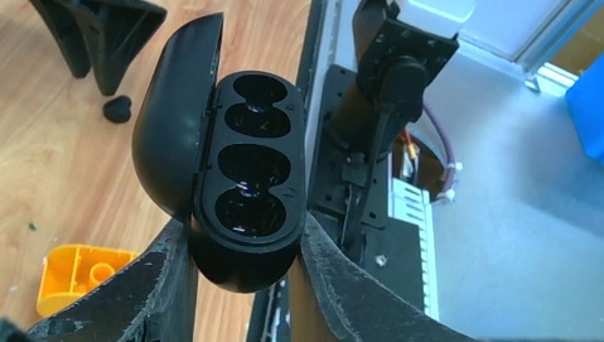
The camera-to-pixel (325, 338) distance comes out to 8.0 cm.
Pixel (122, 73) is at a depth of 39.4 cm.
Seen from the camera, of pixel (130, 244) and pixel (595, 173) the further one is pixel (595, 173).
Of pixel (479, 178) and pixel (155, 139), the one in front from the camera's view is pixel (155, 139).
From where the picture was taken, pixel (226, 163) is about 12.1 cm away.
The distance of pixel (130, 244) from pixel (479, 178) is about 36.6 cm.
